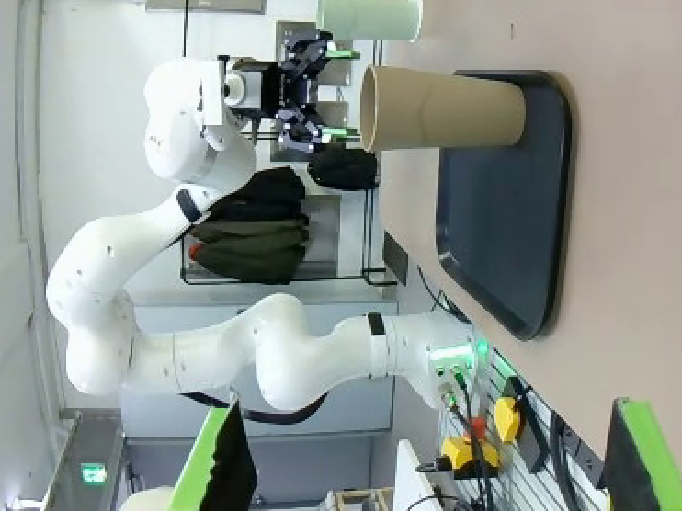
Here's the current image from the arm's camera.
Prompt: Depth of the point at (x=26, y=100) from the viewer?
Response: 13.2 feet

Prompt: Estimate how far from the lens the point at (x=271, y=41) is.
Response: 14.3 feet

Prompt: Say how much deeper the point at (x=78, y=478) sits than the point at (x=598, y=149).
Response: 13.2 feet

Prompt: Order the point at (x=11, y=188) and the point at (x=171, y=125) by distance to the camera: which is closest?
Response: the point at (x=171, y=125)

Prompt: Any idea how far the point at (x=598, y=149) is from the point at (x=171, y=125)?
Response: 1.7 feet

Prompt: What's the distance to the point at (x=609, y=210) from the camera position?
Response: 1.6 feet

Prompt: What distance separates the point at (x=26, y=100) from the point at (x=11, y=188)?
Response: 2.0 feet

